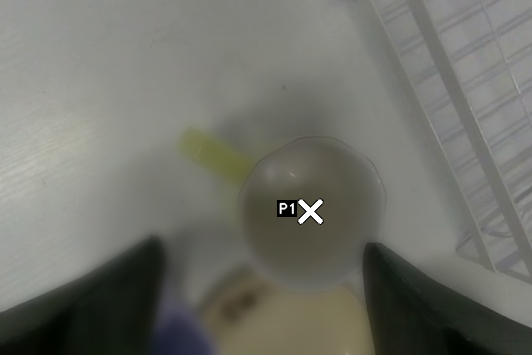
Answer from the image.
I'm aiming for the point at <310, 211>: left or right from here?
Right.
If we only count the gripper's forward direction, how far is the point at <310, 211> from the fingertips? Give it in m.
0.125 meters.
